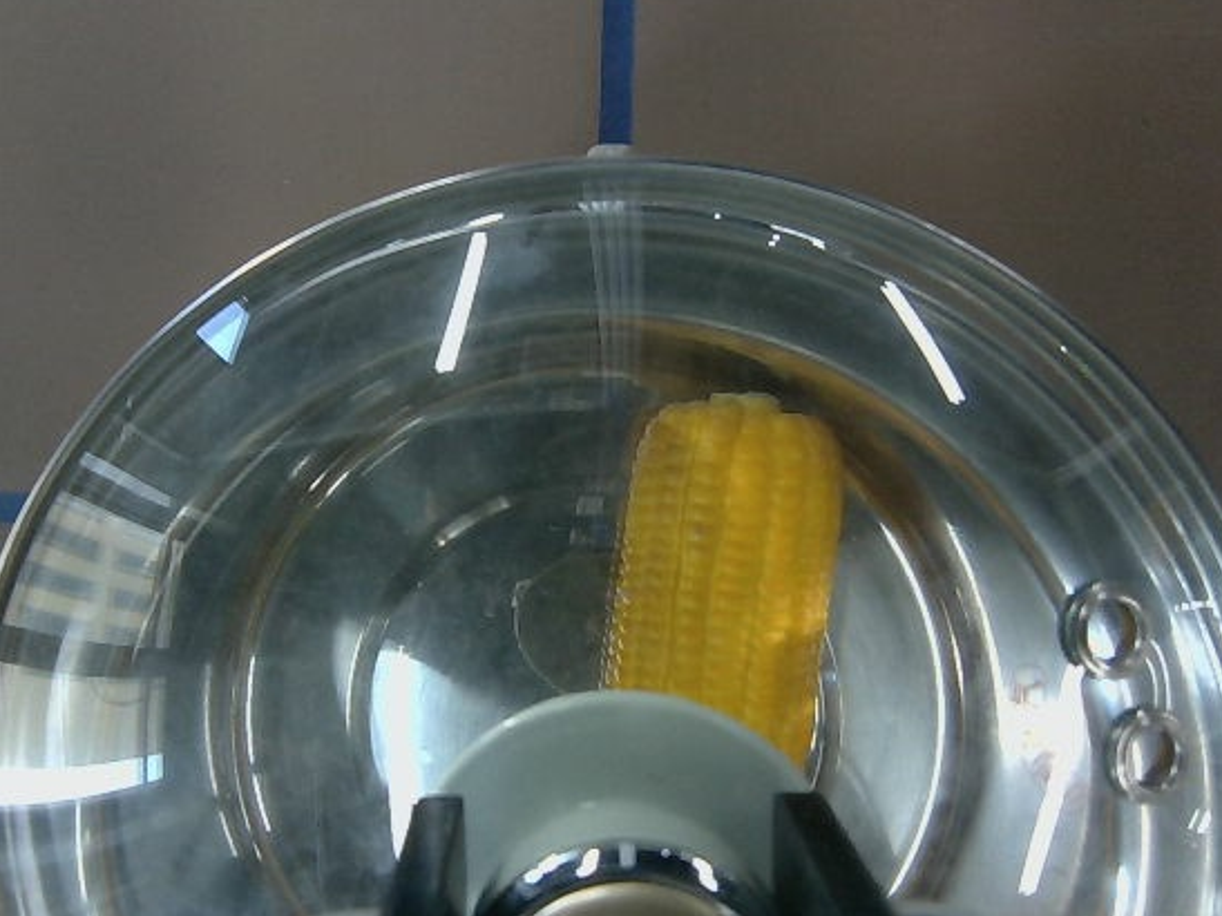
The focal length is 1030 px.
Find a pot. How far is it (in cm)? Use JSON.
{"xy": [318, 541], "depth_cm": 24.6}
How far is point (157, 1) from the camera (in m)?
0.323
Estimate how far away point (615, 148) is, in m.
0.305
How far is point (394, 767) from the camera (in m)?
0.281
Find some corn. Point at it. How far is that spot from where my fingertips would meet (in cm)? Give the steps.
Where the fingertips would meet: at (617, 850), depth: about 16.0 cm
Corn: at (736, 492), depth: about 22.6 cm
Ahead = object depth - fingertip depth = 22.6 - 16.0 = 6.6 cm
Right of the fingertips: about 3.0 cm
Down from the fingertips: about -5.3 cm
Straight-line distance = sqrt(ahead^2 + right^2 + down^2) = sqrt(6.6^2 + 3.0^2 + (-5.3)^2) = 9.0 cm
